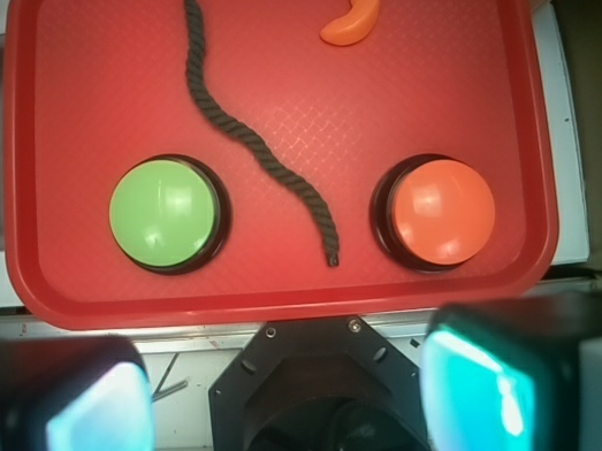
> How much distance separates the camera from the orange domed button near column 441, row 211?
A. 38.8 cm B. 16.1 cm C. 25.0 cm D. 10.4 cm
C. 25.0 cm
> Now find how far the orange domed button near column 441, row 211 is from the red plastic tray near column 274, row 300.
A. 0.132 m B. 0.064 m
A. 0.132 m
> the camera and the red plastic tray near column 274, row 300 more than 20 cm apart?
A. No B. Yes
B. Yes
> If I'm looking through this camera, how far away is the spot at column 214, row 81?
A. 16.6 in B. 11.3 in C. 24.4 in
B. 11.3 in
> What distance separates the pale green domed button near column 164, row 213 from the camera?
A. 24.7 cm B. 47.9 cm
A. 24.7 cm
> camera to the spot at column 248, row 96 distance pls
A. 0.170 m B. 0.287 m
B. 0.287 m
